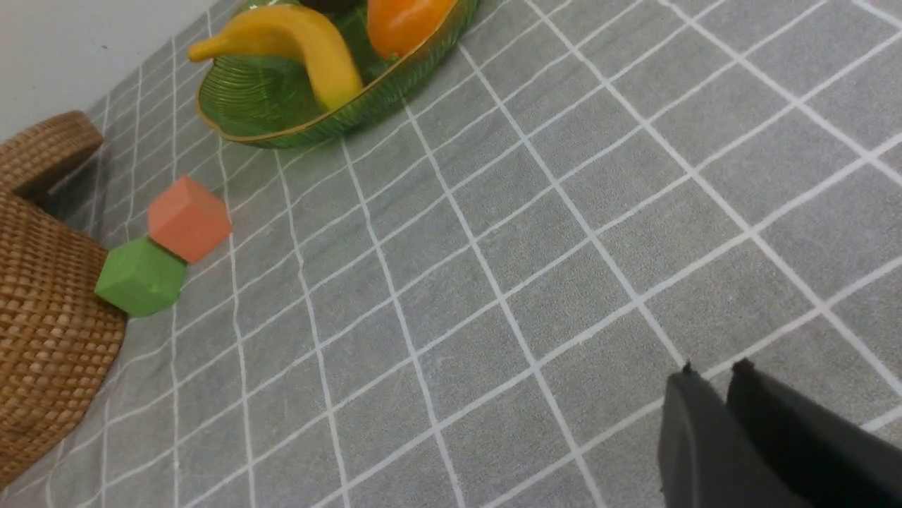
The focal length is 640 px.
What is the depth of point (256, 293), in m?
0.379
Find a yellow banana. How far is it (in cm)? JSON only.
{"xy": [273, 30], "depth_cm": 46.5}
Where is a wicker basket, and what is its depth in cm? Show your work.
Pixel: (54, 145)
Edge pixels: (28, 128), (62, 178)
Span in the image = sqrt((62 - 28)^2 + (178 - 128)^2) = 60 px
Actual span: about 5.2 cm
Depth = focal length * actual span / span in the image = 640 * 5.2 / 60 = 55.5 cm
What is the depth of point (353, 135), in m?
0.416
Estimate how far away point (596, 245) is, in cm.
27.2
